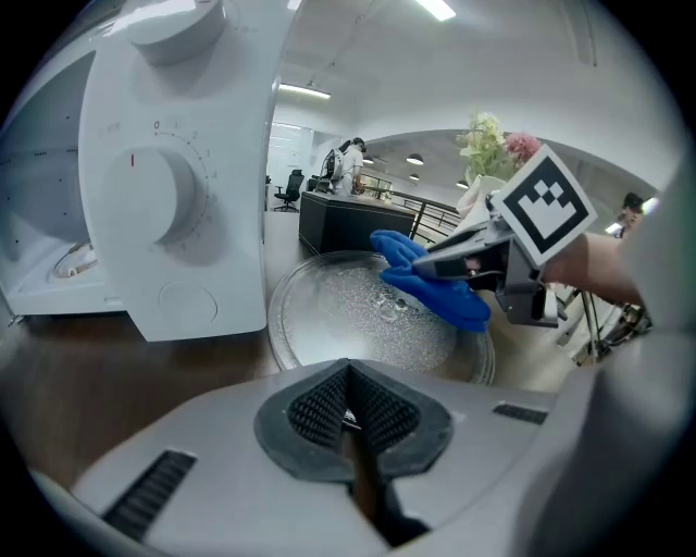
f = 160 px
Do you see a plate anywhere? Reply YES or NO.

YES

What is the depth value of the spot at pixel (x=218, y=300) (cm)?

about 8.6 cm

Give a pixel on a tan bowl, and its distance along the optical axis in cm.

The camera can't see the tan bowl from here.

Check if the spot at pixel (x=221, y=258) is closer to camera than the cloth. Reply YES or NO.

YES

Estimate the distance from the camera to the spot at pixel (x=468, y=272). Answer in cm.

about 14.3 cm

